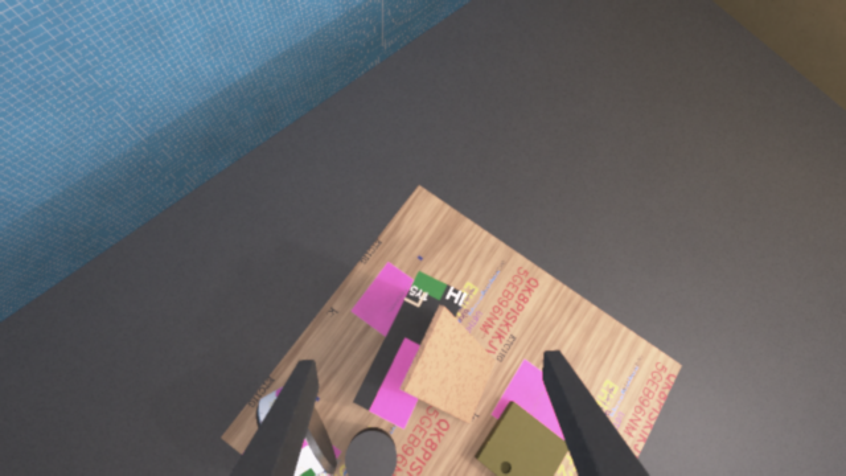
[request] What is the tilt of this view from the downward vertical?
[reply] Approx. 18°.
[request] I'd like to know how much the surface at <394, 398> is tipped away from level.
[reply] Approx. 0°.
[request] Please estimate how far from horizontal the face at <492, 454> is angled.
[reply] Approx. 1°.
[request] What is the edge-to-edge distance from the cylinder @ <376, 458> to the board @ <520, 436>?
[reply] Approx. 2.9 in.
